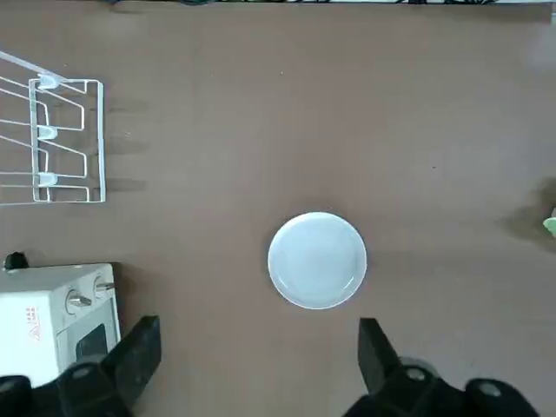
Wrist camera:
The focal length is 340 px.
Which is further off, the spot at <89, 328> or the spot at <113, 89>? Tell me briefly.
I'd go with the spot at <113, 89>.
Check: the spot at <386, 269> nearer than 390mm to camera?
no
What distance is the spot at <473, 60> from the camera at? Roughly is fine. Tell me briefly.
Close to 618mm.
